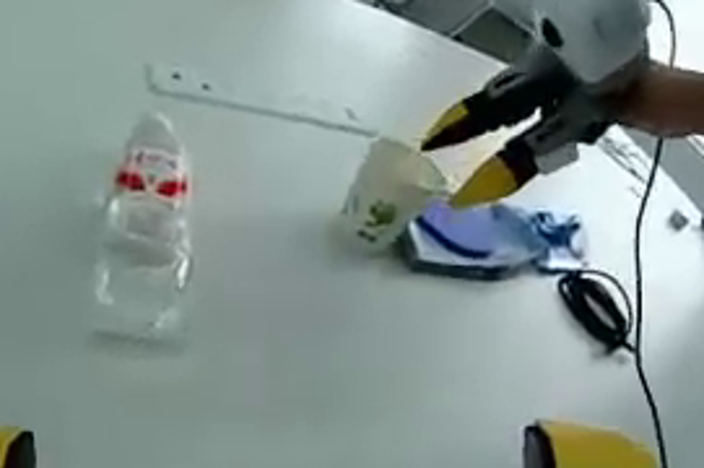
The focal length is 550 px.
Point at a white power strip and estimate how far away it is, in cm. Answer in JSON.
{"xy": [170, 79], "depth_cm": 55.5}
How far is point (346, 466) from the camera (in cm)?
29.3
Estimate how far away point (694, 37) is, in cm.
197.9
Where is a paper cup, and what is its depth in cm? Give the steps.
Position in the image: (401, 183)
Endpoints: (359, 168), (410, 220)
Span in the image = √((410 − 359)² + (220 − 168)²) = 73 px
Physical span ≈ 6.1 cm
Depth = focal length × physical span ÷ span in the image = 550 × 6.1 ÷ 73 = 46.0 cm
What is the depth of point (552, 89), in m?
0.375
